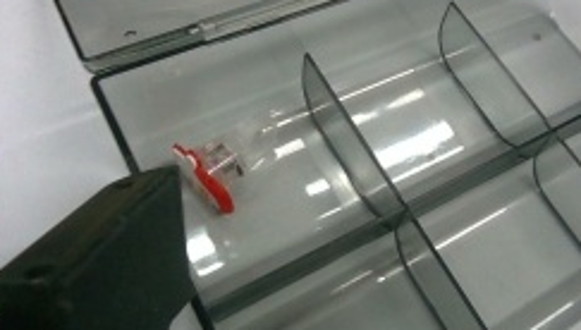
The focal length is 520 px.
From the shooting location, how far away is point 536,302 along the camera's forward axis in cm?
15.9

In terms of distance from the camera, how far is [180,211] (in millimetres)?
94

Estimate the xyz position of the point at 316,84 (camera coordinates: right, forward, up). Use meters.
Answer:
(0.009, 0.167, 0.026)

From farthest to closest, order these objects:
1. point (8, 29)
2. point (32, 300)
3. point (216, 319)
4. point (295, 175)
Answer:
1. point (8, 29)
2. point (295, 175)
3. point (216, 319)
4. point (32, 300)

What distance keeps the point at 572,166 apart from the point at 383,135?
2.81 inches

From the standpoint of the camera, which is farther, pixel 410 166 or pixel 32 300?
pixel 410 166

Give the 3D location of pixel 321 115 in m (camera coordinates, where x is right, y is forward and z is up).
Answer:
(0.011, 0.174, 0.016)

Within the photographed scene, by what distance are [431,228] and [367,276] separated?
2.8 centimetres

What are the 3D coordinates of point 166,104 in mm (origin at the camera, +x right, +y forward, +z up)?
(-41, 181, 20)

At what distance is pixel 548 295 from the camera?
160 mm

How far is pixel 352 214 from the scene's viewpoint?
167 millimetres

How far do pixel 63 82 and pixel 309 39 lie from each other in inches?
3.38

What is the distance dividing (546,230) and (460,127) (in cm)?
4.7

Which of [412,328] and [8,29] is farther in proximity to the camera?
[8,29]

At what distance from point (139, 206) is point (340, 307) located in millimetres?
92

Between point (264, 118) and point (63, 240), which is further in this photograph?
point (264, 118)

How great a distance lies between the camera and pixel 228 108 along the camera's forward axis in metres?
0.18

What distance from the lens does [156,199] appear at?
8.6 cm

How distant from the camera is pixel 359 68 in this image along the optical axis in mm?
190

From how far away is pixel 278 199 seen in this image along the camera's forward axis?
16.9 cm

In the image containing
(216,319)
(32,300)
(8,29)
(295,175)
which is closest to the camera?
(32,300)

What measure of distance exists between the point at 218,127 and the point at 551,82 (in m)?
0.13

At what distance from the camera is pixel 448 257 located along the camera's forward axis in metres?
0.17
